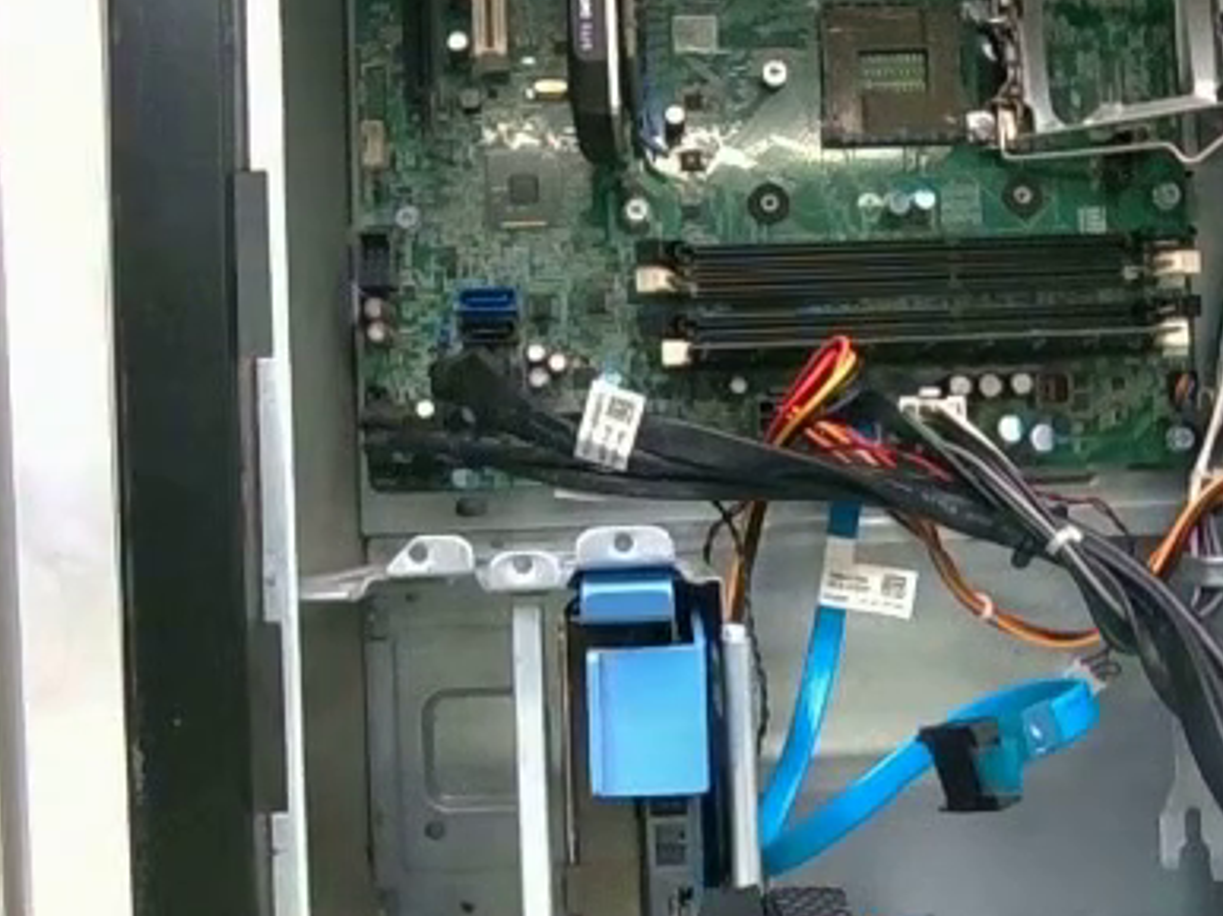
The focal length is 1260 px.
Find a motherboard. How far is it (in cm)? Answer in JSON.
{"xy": [781, 20], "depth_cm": 37.1}
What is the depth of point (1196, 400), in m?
0.366
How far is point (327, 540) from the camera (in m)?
0.320
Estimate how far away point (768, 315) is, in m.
0.357
